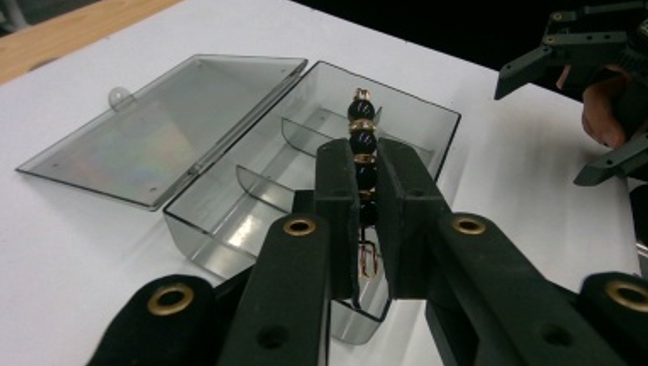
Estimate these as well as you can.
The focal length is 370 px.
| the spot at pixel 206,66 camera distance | 349 mm |
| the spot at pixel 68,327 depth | 191 mm |
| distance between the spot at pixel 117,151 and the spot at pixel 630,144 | 330 mm |
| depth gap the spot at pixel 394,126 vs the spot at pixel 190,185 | 105 mm |
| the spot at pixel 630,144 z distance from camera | 202 mm |
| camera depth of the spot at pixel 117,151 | 270 mm |
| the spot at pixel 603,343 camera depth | 48 mm |
